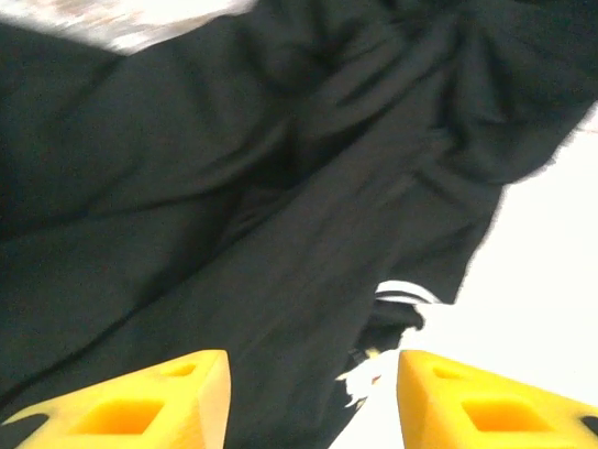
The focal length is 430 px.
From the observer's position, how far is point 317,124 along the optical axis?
0.24 meters

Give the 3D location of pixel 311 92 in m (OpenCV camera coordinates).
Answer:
(0.008, -0.080, 0.260)

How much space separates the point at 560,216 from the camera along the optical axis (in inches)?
14.00

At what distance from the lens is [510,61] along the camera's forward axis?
30.3 centimetres

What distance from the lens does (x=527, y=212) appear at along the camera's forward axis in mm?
341

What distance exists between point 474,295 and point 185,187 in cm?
21.2

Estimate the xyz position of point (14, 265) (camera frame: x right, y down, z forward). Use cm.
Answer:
(-12.5, 1.8, 19.1)

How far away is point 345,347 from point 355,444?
62mm

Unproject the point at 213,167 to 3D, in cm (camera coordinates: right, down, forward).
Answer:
(-4.4, -3.0, 22.5)

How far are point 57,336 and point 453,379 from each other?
0.18 meters

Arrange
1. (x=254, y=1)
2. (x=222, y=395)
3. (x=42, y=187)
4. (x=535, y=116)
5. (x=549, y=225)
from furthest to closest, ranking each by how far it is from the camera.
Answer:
(x=549, y=225) > (x=535, y=116) > (x=254, y=1) > (x=42, y=187) > (x=222, y=395)

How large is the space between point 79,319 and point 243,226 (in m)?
0.09

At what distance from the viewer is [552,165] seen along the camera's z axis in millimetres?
364

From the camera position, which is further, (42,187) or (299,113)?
(299,113)

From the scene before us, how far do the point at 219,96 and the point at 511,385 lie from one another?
206 mm

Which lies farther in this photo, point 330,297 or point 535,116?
point 535,116

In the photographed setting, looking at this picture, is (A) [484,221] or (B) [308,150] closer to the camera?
(B) [308,150]

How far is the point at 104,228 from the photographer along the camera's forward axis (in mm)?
203

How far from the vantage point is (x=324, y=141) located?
9.69 inches

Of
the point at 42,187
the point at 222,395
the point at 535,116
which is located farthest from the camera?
the point at 535,116

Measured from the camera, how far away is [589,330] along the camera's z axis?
344mm

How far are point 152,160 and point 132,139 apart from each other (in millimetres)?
14

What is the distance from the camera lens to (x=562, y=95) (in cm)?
29.6
